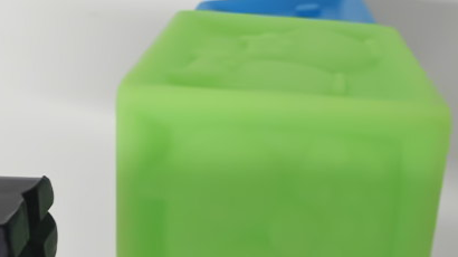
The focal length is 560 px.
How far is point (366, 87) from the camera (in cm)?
10.2
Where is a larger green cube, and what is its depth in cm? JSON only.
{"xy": [283, 142], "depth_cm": 9.1}
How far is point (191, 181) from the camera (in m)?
0.09
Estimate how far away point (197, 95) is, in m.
0.09
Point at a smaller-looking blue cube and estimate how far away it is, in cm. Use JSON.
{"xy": [337, 5], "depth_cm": 17.4}
